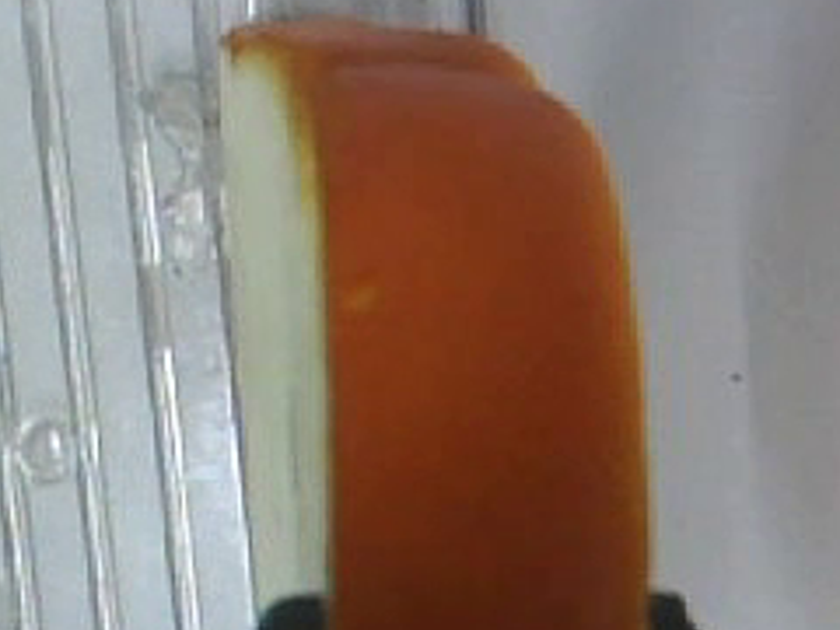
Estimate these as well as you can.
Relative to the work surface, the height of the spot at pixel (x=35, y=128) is 0.000 meters.
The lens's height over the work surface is 0.227 meters.
